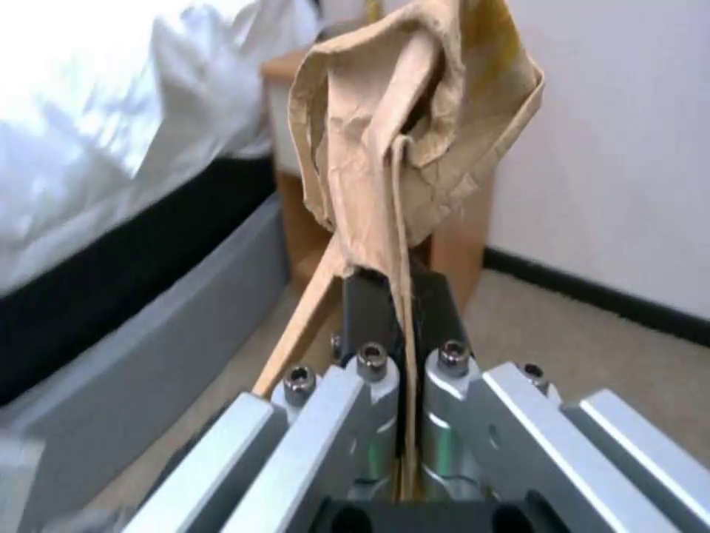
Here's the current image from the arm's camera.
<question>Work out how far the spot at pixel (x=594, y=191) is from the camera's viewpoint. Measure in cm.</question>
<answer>It's about 74.4 cm away.</answer>
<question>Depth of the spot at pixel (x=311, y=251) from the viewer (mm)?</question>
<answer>946 mm or so.</answer>
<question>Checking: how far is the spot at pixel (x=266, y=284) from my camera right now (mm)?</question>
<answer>The spot at pixel (x=266, y=284) sits about 886 mm away.</answer>
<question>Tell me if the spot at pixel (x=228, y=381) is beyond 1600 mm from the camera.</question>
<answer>no</answer>
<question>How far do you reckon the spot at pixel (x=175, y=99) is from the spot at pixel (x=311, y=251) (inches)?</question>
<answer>Looks like 18.5 in.</answer>
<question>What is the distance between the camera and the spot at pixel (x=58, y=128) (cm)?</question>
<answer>Somewhere near 48.6 cm.</answer>
